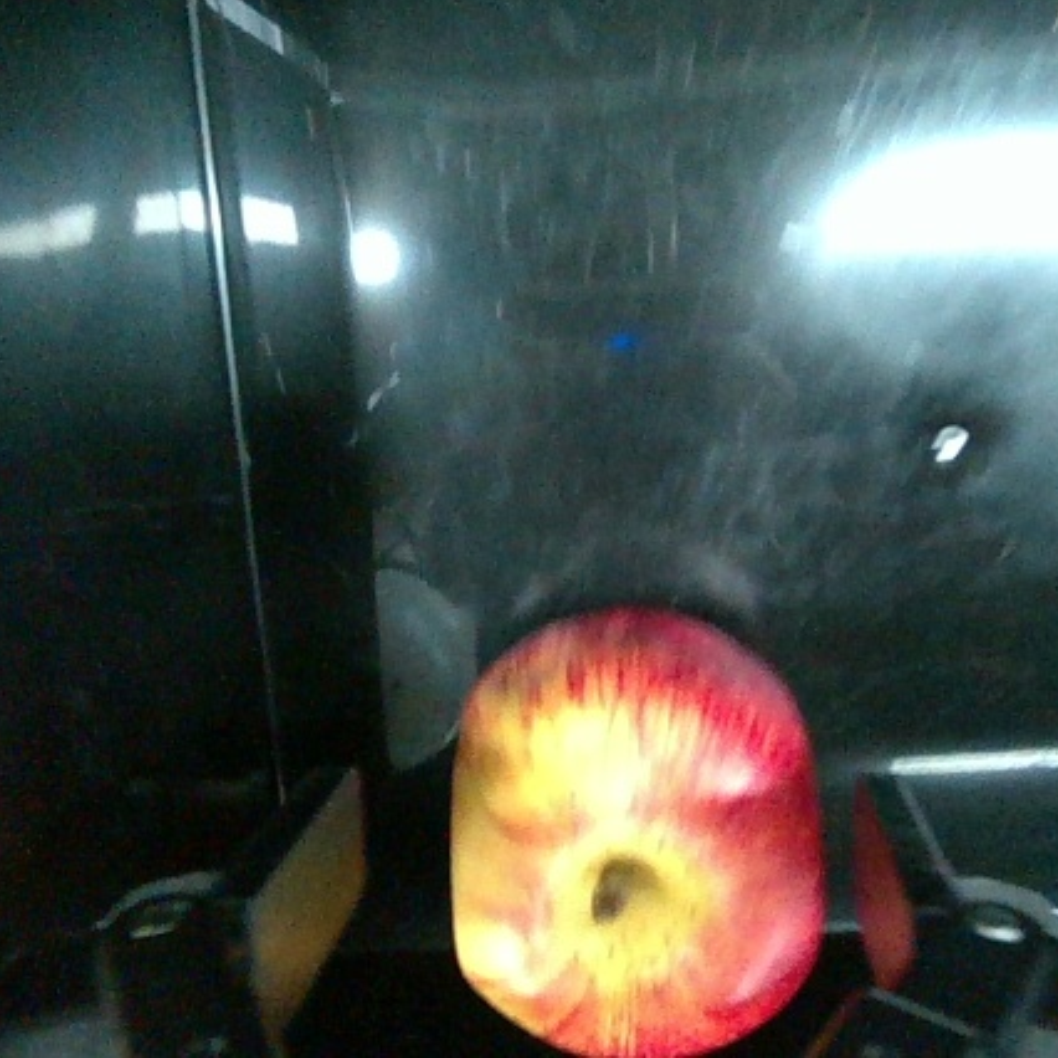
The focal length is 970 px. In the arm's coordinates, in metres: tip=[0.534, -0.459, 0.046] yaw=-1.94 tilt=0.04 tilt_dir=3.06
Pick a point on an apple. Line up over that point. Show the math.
Apple: at (634, 850)
Spot straight below the gripper: (605, 836)
Offset right in the picture ≈ 0.005 m
Offset up in the picture ≈ 0.006 m
Picture right, in the arm's axes = (cos(yaw), sin(yaw)) = (cos(-1.94), sin(-1.94)) = (-0.361, -0.933)
Picture up, in the arm's axes = (-sin(yaw), cos(yaw)) = (0.933, -0.361)
Move = offset right * picture right + offset up * picture up = 0.005 * (-0.361, -0.933) + 0.006 * (0.933, -0.361) = (0.004, -0.007) m
New position = tip + move = (0.534, -0.459) + (0.004, -0.007) = (0.538, -0.466) m
Length of the move = sqrt(0.004^2 + (-0.007)^2) = 0.008 m
Lined up before moving (within 0.02 m)? 0.008 < 0.02, so yes
